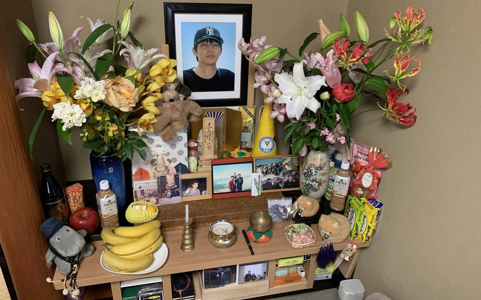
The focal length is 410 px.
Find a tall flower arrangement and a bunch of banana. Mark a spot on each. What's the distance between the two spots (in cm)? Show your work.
Tall flower arrangement: at (338, 77), depth ≈ 133.0 cm
Bunch of banana: at (131, 246), depth ≈ 132.0 cm
Gap across the image ≈ 85.7 cm
Depth gap = 133.0 - 132.0 = 1.0 cm
Total distance = sqrt(gap across the image^2 + depth gap^2) = sqrt(85.7^2 + 1.0^2) = 85.7 cm
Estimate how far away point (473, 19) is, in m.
1.12
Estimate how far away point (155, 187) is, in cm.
150.4
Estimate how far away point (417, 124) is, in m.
1.31
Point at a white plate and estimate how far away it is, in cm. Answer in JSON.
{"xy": [149, 269], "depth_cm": 132.8}
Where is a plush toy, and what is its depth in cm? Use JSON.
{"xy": [65, 251], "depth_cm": 126.8}
